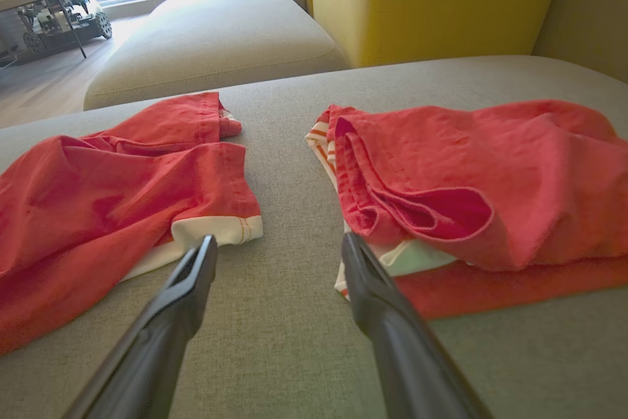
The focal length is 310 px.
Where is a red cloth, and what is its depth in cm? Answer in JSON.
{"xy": [2, 252], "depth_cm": 17.3}
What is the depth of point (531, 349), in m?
0.146
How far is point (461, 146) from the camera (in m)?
0.188
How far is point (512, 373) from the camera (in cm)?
14.1
